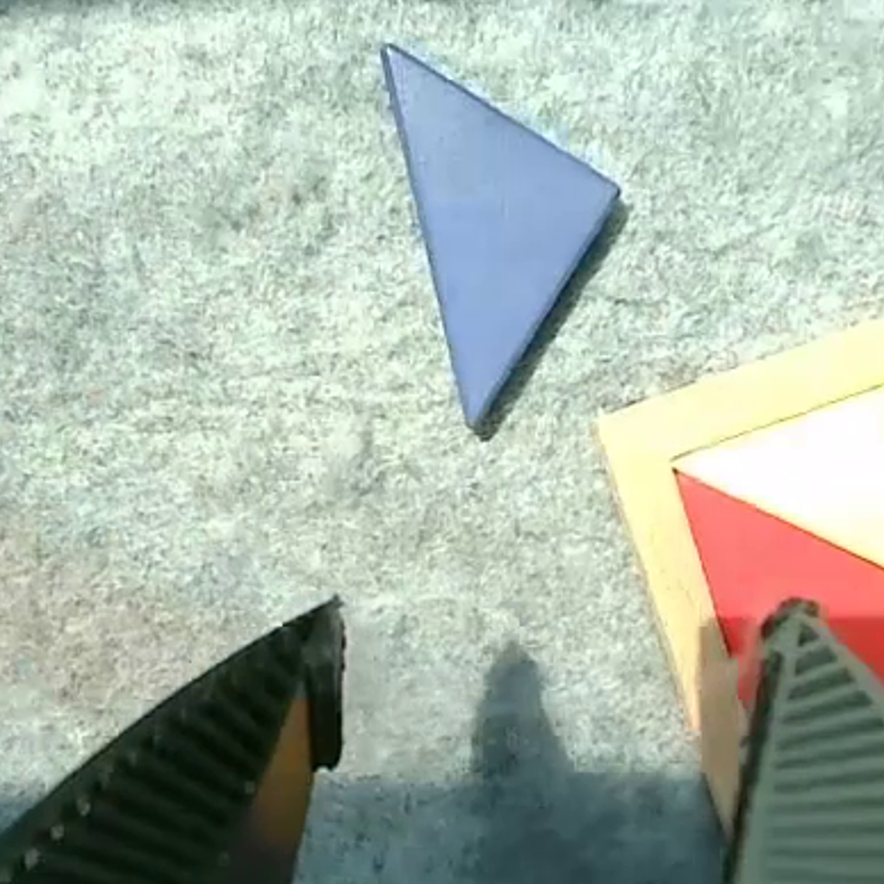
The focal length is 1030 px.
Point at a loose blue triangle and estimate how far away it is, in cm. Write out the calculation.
Pixel: (500, 217)
Endpoints: (424, 242), (618, 197)
Apparent size = sqrt((618 - 424)**2 + (242 - 197)**2) = 199 px
Actual size ~ 3.4 cm
Distance = focal length * actual size / apparent size = 1030 * 3.4 / 199 = 17.6 cm
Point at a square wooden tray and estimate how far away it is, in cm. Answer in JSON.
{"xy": [648, 493], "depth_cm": 18.6}
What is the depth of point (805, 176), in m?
0.18
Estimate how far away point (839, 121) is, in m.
0.18
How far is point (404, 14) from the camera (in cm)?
18.1
